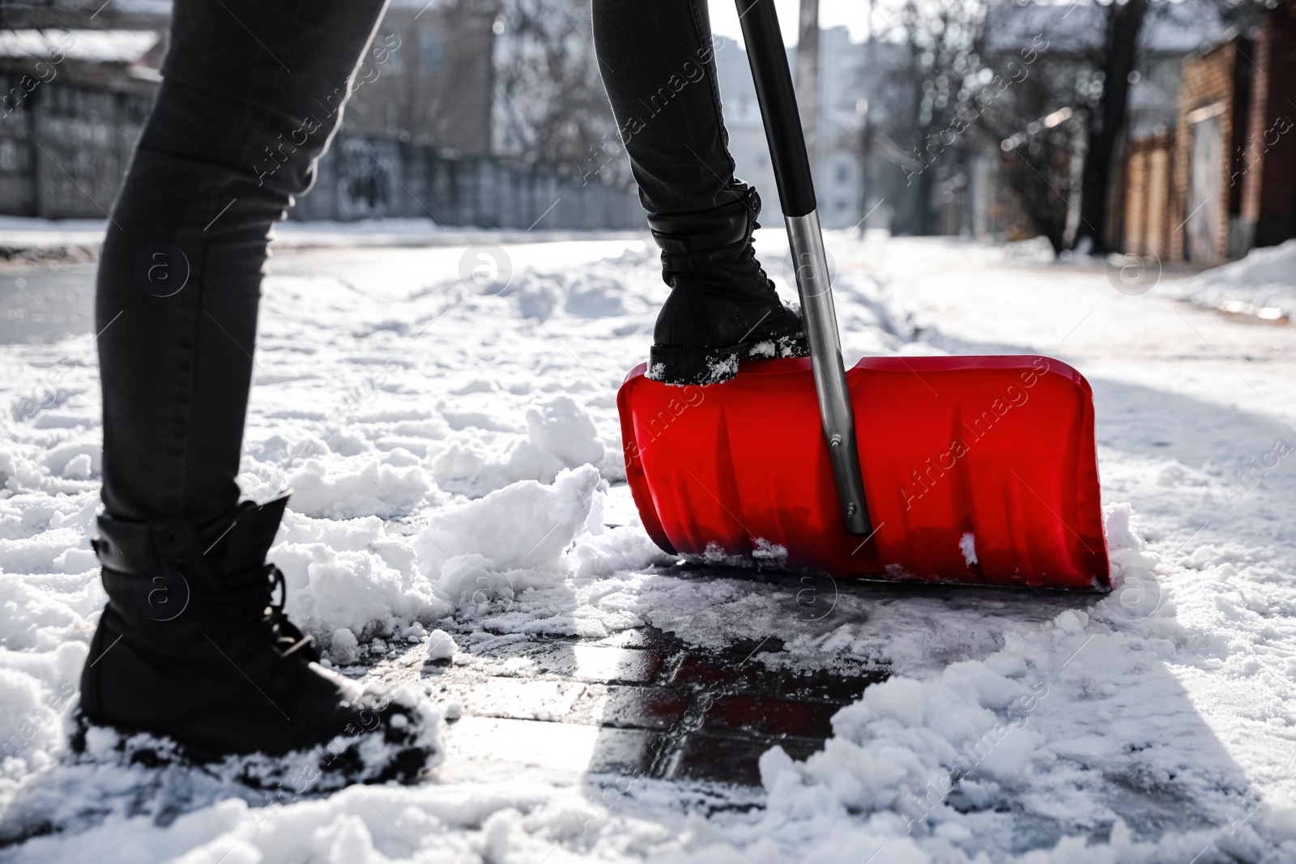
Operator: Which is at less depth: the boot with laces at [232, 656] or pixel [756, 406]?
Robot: The boot with laces at [232, 656].
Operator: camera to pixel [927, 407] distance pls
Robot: ~1.48 metres.
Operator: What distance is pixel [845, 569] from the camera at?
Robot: ~1.59 metres.
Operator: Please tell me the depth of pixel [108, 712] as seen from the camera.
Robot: ~1.20 metres.
